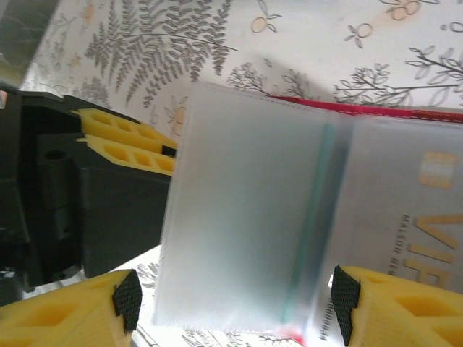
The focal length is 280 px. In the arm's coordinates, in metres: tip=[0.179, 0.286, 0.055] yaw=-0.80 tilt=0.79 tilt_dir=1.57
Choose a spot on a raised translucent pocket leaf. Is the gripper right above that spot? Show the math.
Raised translucent pocket leaf: at (239, 202)
Where the gripper would land: (265, 268)
Error right in the image ≈ -0.004 m
Error up in the image ≈ 0.026 m
Image right, in the arm's axes = (cos(yaw), sin(yaw)) = (cos(-0.80), sin(-0.80)) = (0.697, -0.717)
Image up, in the arm's axes = (-sin(yaw), cos(yaw)) = (0.717, 0.697)
Move = error right · image right + error up · image up = -0.004 · (0.697, -0.717) + 0.026 · (0.717, 0.697) = (0.016, 0.021) m
New position = tip + move = (0.179, 0.286) + (0.016, 0.021) = (0.195, 0.307) m
Length of the move = √(0.016² + 0.021²) = 0.026 m
Lined up (within 0.02 m)? 0.026 ≥ 0.02, so no
